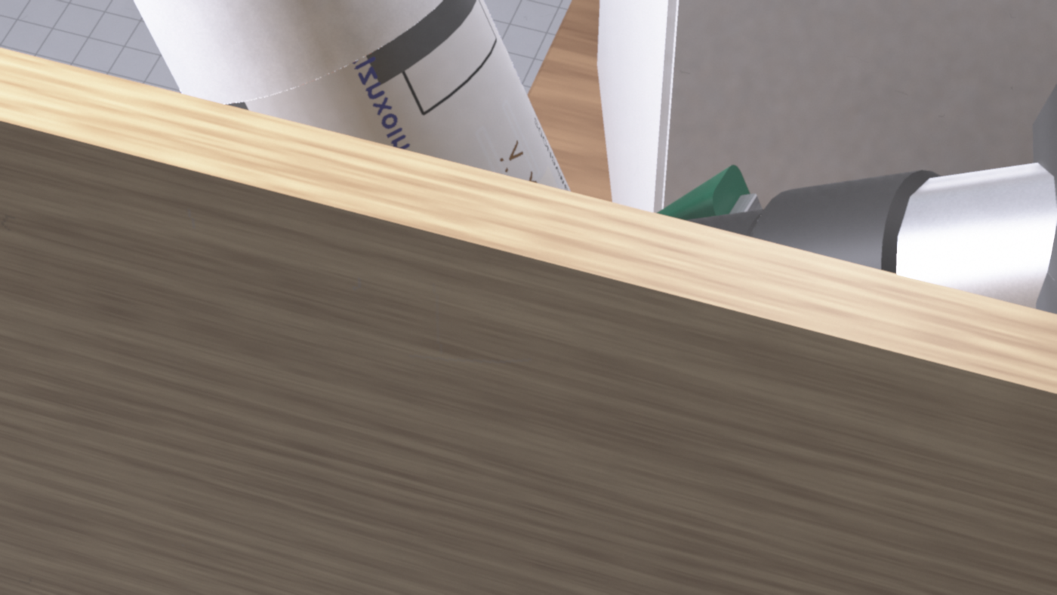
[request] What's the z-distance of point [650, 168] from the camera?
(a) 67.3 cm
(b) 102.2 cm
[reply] (b) 102.2 cm
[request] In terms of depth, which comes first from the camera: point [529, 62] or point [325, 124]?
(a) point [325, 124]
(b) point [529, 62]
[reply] (a) point [325, 124]
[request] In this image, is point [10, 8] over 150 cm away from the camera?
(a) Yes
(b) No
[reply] (a) Yes
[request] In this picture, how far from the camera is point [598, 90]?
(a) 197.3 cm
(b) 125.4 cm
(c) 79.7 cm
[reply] (b) 125.4 cm
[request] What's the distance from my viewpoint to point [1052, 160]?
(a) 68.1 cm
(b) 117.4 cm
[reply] (a) 68.1 cm
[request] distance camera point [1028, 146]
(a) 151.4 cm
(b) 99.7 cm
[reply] (b) 99.7 cm
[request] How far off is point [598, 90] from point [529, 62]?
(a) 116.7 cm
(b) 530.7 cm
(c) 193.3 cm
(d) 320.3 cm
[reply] (a) 116.7 cm
